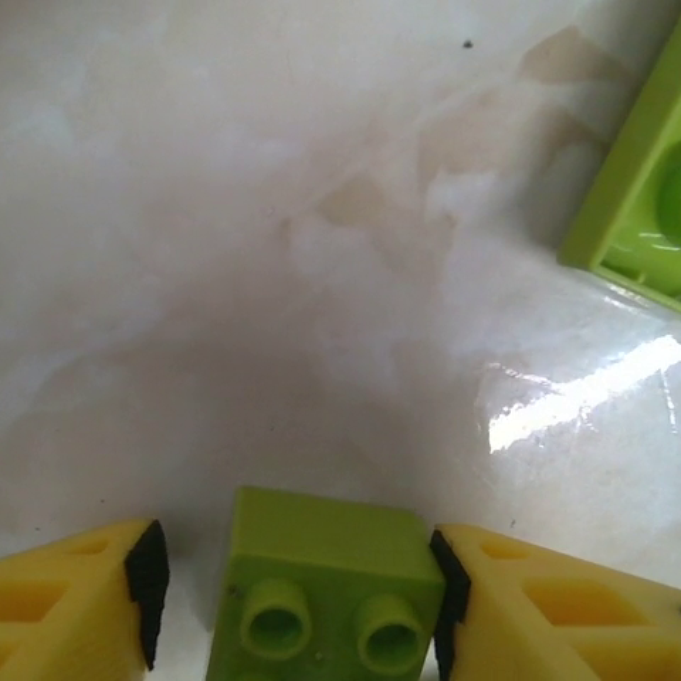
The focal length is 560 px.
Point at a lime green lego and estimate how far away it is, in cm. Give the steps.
Position in the image: (334, 588)
Edges: (225, 583), (437, 614)
Size in pixels = √((437 - 225)² + (614 - 583)²) = 214 px
Actual size ≈ 3.0 cm
Depth = focal length · actual size / size in pixels = 560 · 3.0 / 214 = 7.9 cm
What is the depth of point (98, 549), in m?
0.080
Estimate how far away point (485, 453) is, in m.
0.095
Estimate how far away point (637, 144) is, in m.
0.075
